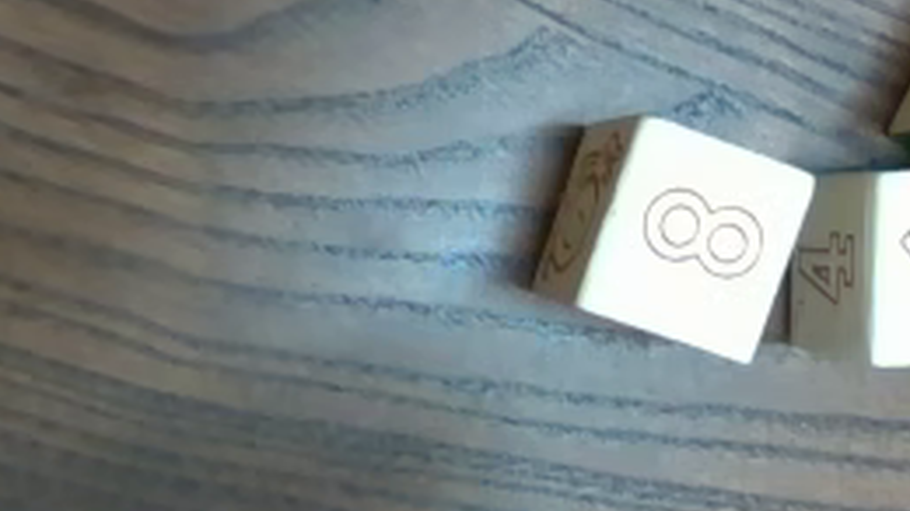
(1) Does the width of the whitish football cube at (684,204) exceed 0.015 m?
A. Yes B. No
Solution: A
